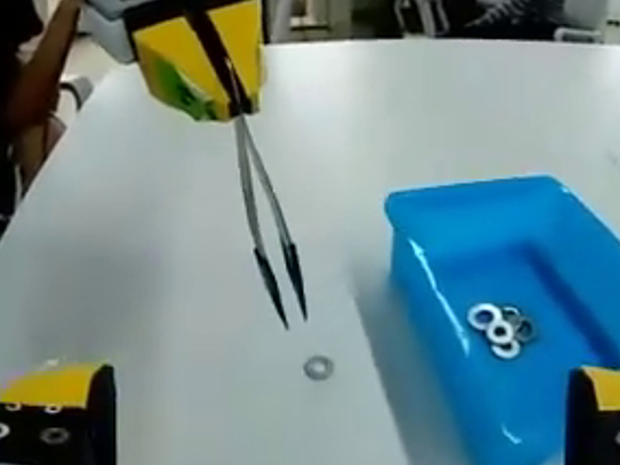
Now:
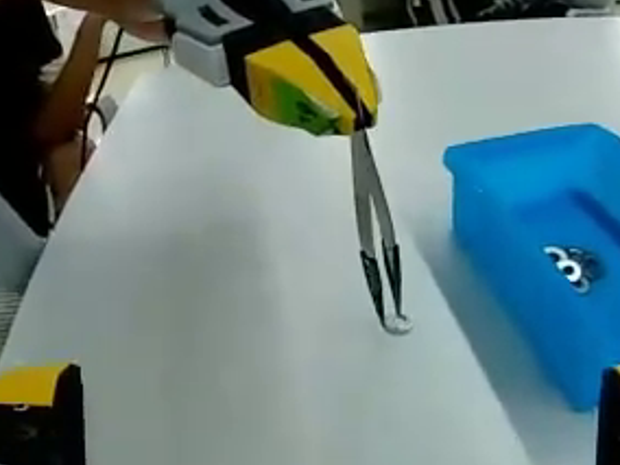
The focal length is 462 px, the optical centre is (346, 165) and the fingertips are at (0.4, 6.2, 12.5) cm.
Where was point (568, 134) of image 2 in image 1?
[521, 185]
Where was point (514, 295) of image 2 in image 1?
[438, 356]
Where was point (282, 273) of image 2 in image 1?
[212, 292]
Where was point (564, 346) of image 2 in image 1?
[477, 418]
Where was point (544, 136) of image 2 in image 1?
[494, 187]
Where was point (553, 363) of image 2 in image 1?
[468, 432]
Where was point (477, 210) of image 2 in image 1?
[411, 262]
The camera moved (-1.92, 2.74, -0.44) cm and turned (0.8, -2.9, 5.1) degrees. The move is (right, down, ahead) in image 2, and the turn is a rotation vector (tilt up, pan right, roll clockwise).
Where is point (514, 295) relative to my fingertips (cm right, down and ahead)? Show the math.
Same point in image 1: (438, 356)
Lens distortion: large, but it has little effect on this depth
With the camera's turn undone = (438, 356) rotated by (-0.8, 2.9, -5.1) degrees = (480, 356)
Parallax in y = 356 - 295 = 61 px
Pixels from centre = 356 - 165 = 191 px
Depth = (focal length * move down - pixels from centre * move ahead) / parallax = (462 * 2.74 - 191 * (-0.44)) / 61 = (1265.88 - (-84.04)) / 61 = 1349.92 / 61 = 22.1 cm
Right of the camera ~ 8.7 cm
Down from the camera ~ 6.7 cm
From the fingertips = (right, down, depth) - fingertips = (8.7, 6.7, 22.1) - (0.4, 6.2, 12.5) = (8.3, 0.5, 9.6) cm
Would closing now pinch that exact spot? no
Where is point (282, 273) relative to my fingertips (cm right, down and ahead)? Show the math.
Same point in image 1: (212, 292)
Lens distortion: too large to triangulate
Depth by eye ~ 26.4 cm
Right of the camera ~ -3.7 cm
Down from the camera ~ 6.4 cm
From the fingertips = (right, down, depth) - fingertips = (-3.7, 6.4, 26.4) - (0.4, 6.2, 12.5) = (-4.1, 0.2, 13.9) cm
Would closing now pinch that exact spot? no
